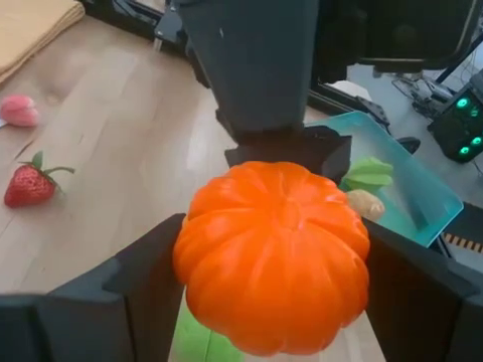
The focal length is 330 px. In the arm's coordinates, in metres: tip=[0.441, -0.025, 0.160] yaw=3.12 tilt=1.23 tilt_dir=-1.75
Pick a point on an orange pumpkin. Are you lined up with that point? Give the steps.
Orange pumpkin: at (273, 255)
Spot straight below the gripper: (261, 233)
Offset right in the picture ≈ -0.009 m, ignoring height (the point only appears right of the landing spot because of the viewpoint)
Offset up in the picture ≈ -0.023 m
Picture right, in the arm's axes = (cos(yaw), sin(yaw)) = (cos(3.12), sin(3.12)) = (-1.000, 0.022)
Picture up, in the arm's axes = (-sin(yaw), cos(yaw)) = (-0.022, -1.000)
Move = offset right × picture right + offset up × picture up = -0.009 × (-1.000, 0.022) + (-0.023) × (-0.022, -1.000) = (0.010, 0.023) m
New position = tip + move = (0.441, -0.025) + (0.010, 0.023) = (0.451, -0.002) m
Distance to move = √(0.010² + 0.023²) = 0.025 m
Lined up (within 0.02 m)? 0.025 ≥ 0.02, so no
